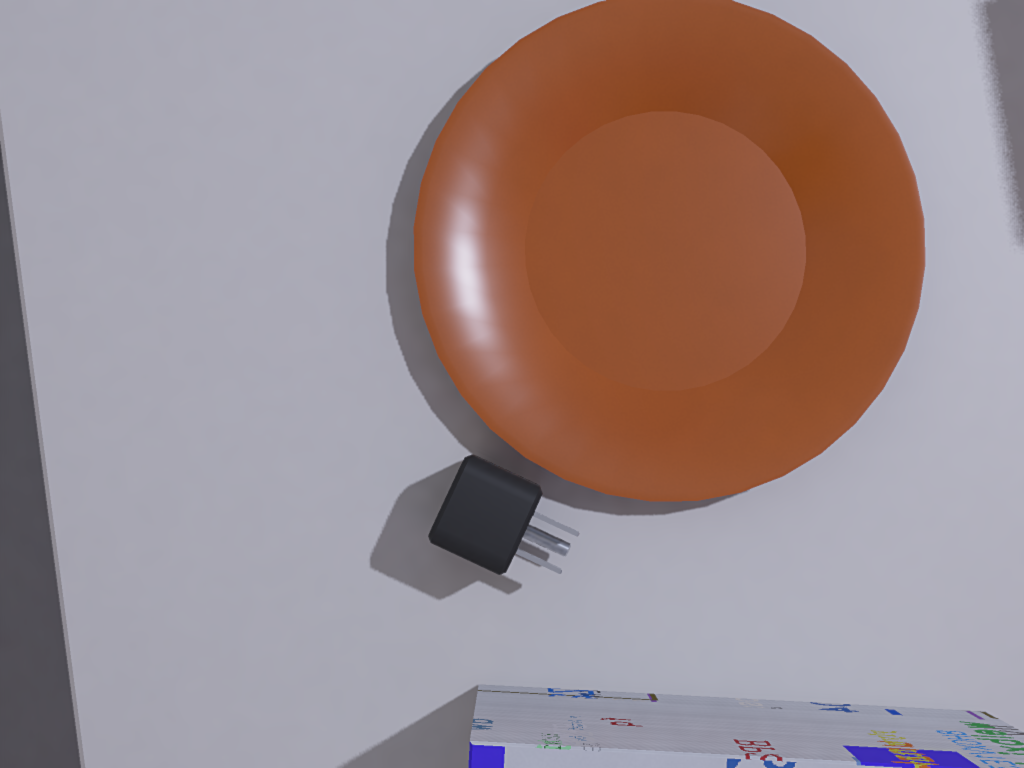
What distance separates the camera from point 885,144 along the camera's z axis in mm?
470

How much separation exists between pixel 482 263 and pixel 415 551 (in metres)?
0.096

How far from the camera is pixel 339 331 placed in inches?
19.02

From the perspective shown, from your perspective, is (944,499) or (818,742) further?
(944,499)

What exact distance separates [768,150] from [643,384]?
0.286 ft

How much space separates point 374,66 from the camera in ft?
1.599

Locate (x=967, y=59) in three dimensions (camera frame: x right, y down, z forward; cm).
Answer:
(15.1, -10.8, 48.7)

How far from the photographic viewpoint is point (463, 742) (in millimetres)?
477

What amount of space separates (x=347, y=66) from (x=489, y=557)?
17.1 centimetres

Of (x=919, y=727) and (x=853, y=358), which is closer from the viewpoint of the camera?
(x=919, y=727)

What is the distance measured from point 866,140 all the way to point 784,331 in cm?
6.6

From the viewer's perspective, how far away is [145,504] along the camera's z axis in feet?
1.577

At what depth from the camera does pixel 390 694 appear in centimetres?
47.8

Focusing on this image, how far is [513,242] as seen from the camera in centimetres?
47.9

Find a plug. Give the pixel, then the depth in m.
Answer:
(493, 518), 0.444 m

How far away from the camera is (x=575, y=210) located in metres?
0.481

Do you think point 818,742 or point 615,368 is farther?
point 615,368

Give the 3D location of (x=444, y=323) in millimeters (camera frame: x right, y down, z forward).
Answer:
(-21, -19, 468)
